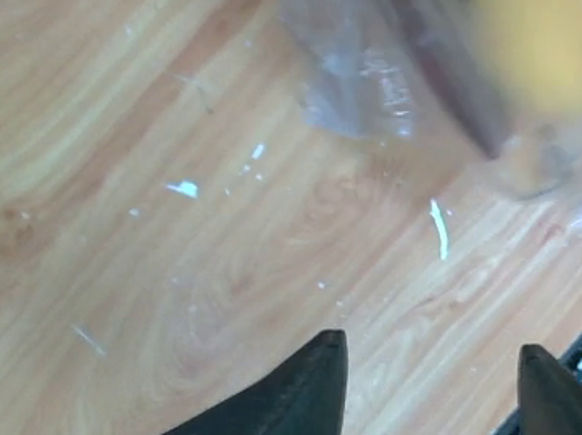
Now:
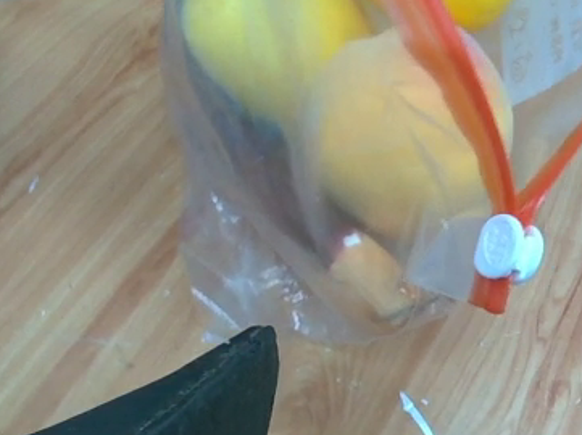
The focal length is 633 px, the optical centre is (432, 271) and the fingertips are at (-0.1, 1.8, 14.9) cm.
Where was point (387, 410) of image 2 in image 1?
[418, 210]
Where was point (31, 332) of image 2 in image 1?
[119, 51]
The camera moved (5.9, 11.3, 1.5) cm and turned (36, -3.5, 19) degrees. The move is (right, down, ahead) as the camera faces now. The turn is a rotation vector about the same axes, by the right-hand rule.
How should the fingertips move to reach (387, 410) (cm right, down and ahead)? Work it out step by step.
Match in image 1: (418, 210)
Lens distortion: small
Without the rotation = (418, 210) rotated by (-36, 3.5, -19) degrees = (511, 638)
Shift in y = 638 − 410 = 228 px
Pixels from centre = 638 − 271 = 367 px
Depth = (focal length × move down − pixels from centre × move ahead) / shift = (633 × 11.3 − 367 × 1.5) / 228 = (7152.9 − 550.5) / 228 = 6602.4 / 228 = 29.0 cm
Right of the camera = (x − centre x) × depth / focal length = (387 − 432) × 29.0 / 633 = -2.1 cm
Down from the camera = (y − centre y) × depth / focal length = (410 − 271) × 29.0 / 633 = 6.4 cm
Offset = (right, down, depth) − fingertips = (-2.1, 6.4, 29.0) − (-0.1, 1.8, 14.9) = (-2.0, 4.6, 14.1) cm
Is that point where the fingertips would close? no
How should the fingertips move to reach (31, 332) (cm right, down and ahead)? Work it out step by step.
Match in image 1: (119, 51)
Lens distortion: small
Without the rotation = (119, 51) rotated by (-36, 3.5, -19) degrees = (170, 567)
Shift in y = 567 − 332 = 235 px
Pixels from centre = 567 − 271 = 296 px
Depth = (focal length × move down − pixels from centre × move ahead) / shift = (633 × 11.3 − 296 × 1.5) / 235 = (7152.9 − 444) / 235 = 6708.9 / 235 = 28.5 cm
Right of the camera ≈ -18.3 cm
Down from the camera ≈ 2.8 cm
Offset = (right, down, depth) − fingertips = (-18.3, 2.8, 28.5) − (-0.1, 1.8, 14.9) = (-18.2, 1.0, 13.6) cm
Is that point where the fingertips would close? no
